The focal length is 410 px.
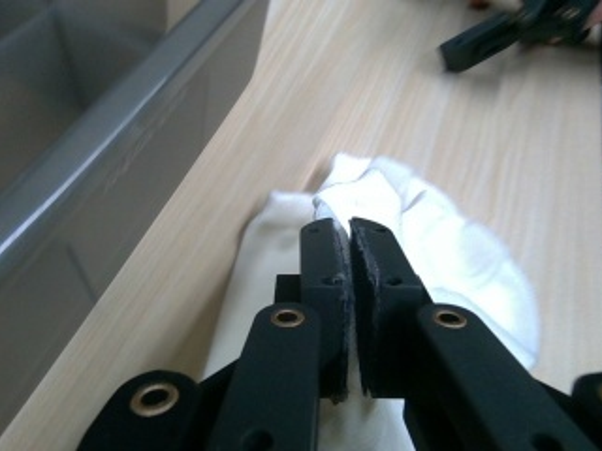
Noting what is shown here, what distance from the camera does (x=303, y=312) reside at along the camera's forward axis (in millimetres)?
74

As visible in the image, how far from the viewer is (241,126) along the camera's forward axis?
0.201 meters

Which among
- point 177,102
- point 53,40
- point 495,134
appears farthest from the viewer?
point 495,134

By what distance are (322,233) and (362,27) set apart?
20.8cm

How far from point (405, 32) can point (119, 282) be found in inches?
9.45

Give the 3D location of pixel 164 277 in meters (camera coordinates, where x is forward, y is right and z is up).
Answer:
(0.155, -0.052, -0.020)

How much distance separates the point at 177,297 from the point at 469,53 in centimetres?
21.9

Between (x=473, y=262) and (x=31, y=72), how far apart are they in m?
0.190

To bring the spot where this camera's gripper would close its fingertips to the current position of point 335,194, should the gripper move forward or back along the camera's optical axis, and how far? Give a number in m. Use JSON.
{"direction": "forward", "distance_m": 0.053}

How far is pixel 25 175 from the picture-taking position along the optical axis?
0.077m

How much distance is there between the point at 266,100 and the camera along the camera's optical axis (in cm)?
21.4

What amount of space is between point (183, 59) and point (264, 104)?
0.367ft

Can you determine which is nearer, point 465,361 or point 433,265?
point 465,361

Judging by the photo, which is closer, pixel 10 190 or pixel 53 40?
pixel 10 190

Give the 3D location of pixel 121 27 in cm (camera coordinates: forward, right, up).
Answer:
(18.2, -8.0, 8.9)

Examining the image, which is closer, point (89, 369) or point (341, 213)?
point (89, 369)

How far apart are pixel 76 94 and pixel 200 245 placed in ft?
0.271

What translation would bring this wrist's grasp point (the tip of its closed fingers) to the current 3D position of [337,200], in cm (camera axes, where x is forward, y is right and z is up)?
(5.1, 0.4, 1.8)

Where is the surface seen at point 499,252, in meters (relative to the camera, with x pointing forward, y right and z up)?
(0.188, 0.092, -0.013)

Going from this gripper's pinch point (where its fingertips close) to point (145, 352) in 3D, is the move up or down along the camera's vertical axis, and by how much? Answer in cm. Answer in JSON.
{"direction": "down", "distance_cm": 3.6}

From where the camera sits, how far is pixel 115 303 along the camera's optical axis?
14.6 centimetres

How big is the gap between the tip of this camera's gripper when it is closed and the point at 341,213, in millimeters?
49

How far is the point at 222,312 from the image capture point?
6.04 inches

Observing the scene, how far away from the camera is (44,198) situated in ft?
0.251

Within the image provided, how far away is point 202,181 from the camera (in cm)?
18.0

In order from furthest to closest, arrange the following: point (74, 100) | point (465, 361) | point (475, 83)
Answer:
point (475, 83)
point (74, 100)
point (465, 361)

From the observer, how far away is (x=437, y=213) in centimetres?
19.0
